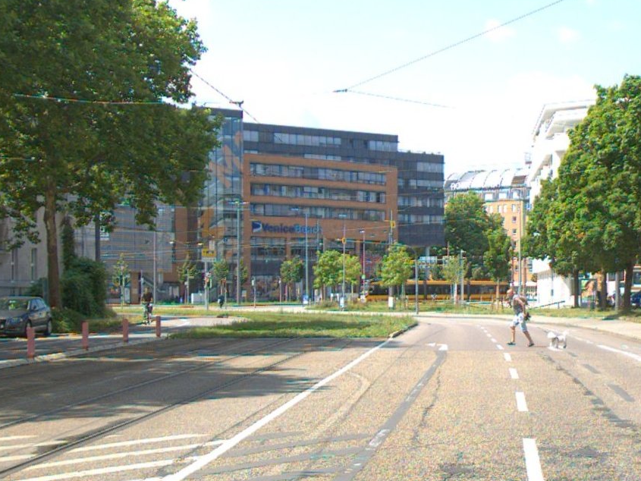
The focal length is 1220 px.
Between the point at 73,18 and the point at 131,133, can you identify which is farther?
the point at 131,133

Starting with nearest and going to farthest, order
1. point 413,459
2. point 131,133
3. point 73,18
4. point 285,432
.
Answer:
point 413,459, point 285,432, point 73,18, point 131,133

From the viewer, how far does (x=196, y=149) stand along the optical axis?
52.7m

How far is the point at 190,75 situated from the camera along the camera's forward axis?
187ft

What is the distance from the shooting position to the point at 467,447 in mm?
12435

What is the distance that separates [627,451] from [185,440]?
476 centimetres

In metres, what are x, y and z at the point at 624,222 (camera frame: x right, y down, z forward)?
(15.52, -0.91, 61.59)

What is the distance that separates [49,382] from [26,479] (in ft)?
40.3

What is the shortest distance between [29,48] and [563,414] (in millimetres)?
21499

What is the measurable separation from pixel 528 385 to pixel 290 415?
6310 millimetres

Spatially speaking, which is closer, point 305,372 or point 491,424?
point 491,424

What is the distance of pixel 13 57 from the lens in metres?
33.4

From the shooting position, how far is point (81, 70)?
33.8 meters

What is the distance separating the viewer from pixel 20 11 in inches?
1374

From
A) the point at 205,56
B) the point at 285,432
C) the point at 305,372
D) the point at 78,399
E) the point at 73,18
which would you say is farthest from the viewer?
the point at 205,56

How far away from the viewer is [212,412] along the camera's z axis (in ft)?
54.4

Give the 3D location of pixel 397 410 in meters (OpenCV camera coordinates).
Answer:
(1.03, 2.17, 16.44)

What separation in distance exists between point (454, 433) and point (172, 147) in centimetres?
4061

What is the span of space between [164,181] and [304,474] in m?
49.9

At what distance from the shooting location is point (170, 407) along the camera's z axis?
57.9 feet

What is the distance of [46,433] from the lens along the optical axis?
47.3 ft

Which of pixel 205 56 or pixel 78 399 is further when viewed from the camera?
pixel 205 56

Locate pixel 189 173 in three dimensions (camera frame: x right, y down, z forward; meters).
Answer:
(-5.47, -2.68, 52.80)
